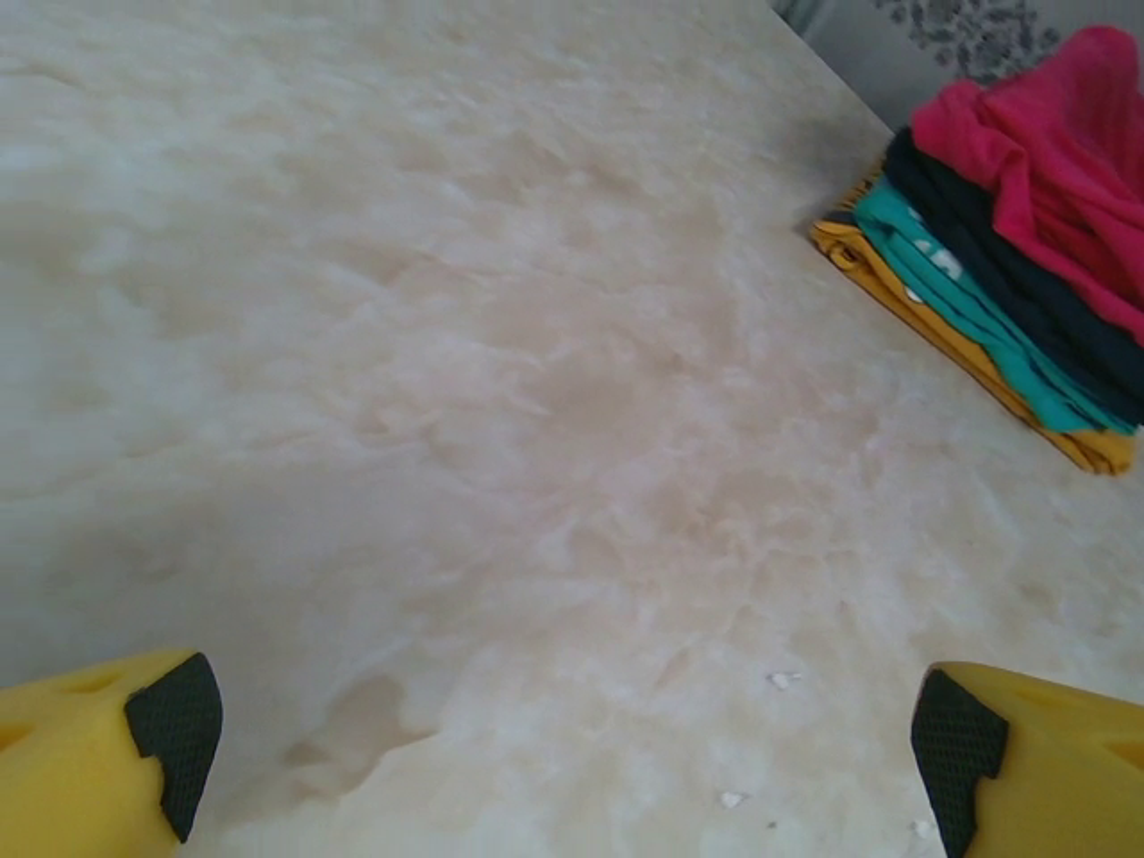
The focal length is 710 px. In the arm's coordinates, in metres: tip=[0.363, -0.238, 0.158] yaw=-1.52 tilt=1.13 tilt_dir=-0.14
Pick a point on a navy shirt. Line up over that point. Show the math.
Navy shirt: pixel (1019, 267)
Going straight down, the gripper lands at: (383, 827)
Offset right in the image ≈ 0.301 m
Offset up in the image ≈ 0.287 m
Image right, in the arm's axes = (cos(yaw), sin(yaw)) = (cos(-1.52), sin(-1.52)) = (0.051, -0.999)
Image up, in the arm's axes = (-sin(yaw), cos(yaw)) = (0.999, 0.051)
Move = offset right × image right + offset up × image up = 0.301 × (0.051, -0.999) + 0.287 × (0.999, 0.051) = (0.302, -0.286) m
Target = tip + move = (0.363, -0.238) + (0.302, -0.286) = (0.665, -0.524) m
Distance to move = √(0.302² + (-0.286)²) = 0.416 m
Lined up to begin with (within 0.02 m)? 0.416 ≥ 0.02, so no
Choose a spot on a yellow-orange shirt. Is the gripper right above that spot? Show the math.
Yellow-orange shirt: pixel (966, 354)
Going straight down, the gripper lands at: (383, 827)
Offset right in the image ≈ 0.308 m
Offset up in the image ≈ 0.267 m
Image right, in the arm's axes = (cos(yaw), sin(yaw)) = (cos(-1.52), sin(-1.52)) = (0.051, -0.999)
Image up, in the arm's axes = (-sin(yaw), cos(yaw)) = (0.999, 0.051)
Move = offset right × image right + offset up × image up = 0.308 × (0.051, -0.999) + 0.267 × (0.999, 0.051) = (0.282, -0.294) m
Target = tip + move = (0.363, -0.238) + (0.282, -0.294) = (0.645, -0.532) m
Distance to move = √(0.282² + (-0.294)²) = 0.407 m
Lined up (within 0.02 m)? 0.407 ≥ 0.02, so no
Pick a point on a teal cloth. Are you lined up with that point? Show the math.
Teal cloth: pixel (966, 295)
Going straight down, the gripper lands at: (383, 827)
Offset right in the image ≈ 0.294 m
Offset up in the image ≈ 0.290 m
Image right, in the arm's axes = (cos(yaw), sin(yaw)) = (cos(-1.52), sin(-1.52)) = (0.051, -0.999)
Image up, in the arm's axes = (-sin(yaw), cos(yaw)) = (0.999, 0.051)
Move = offset right × image right + offset up × image up = 0.294 × (0.051, -0.999) + 0.290 × (0.999, 0.051) = (0.305, -0.279) m
Target = tip + move = (0.363, -0.238) + (0.305, -0.279) = (0.668, -0.517) m
Distance to move = √(0.305² + (-0.279)²) = 0.413 m
Lined up (within 0.02 m)? 0.413 ≥ 0.02, so no
